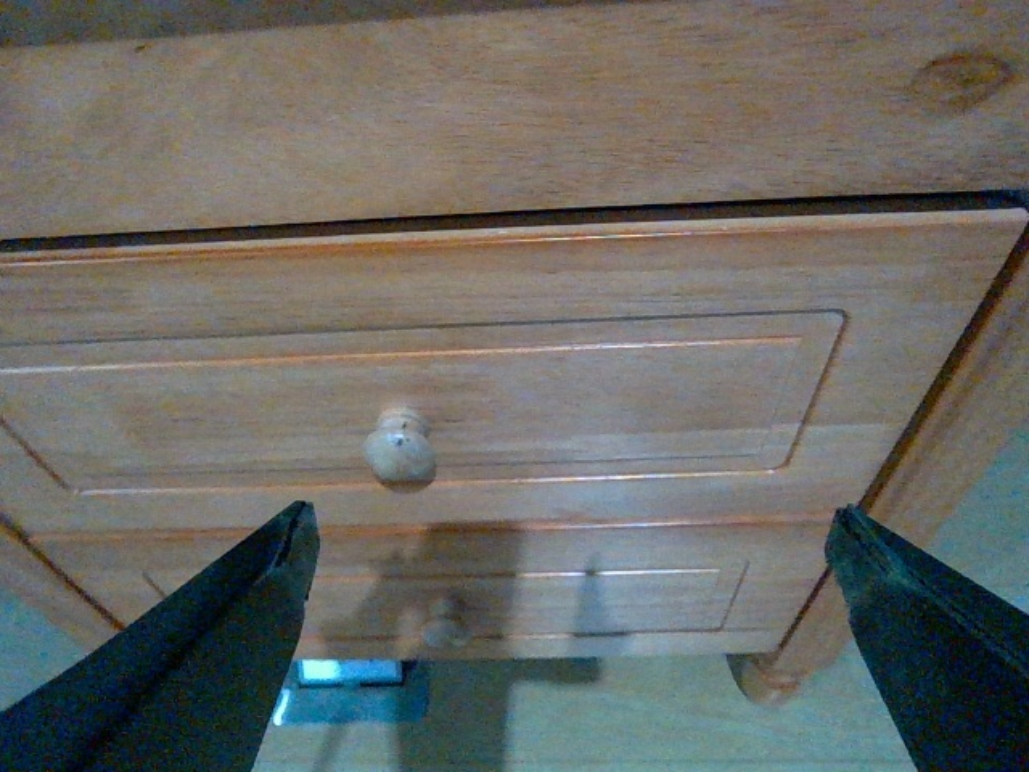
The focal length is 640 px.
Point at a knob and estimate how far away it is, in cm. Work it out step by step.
Position in the image: (397, 451)
Endpoints: (364, 445), (431, 445)
Size in the image = 431 - 364 = 67 px
True size ≈ 2.6 cm
Distance from the camera = focal length × true size / size in the image = 640 × 2.6 / 67 = 24.8 cm
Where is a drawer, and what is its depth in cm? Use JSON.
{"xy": [611, 388], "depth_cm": 22.6}
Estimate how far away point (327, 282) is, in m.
0.195
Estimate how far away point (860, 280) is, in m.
0.194
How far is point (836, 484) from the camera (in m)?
0.265
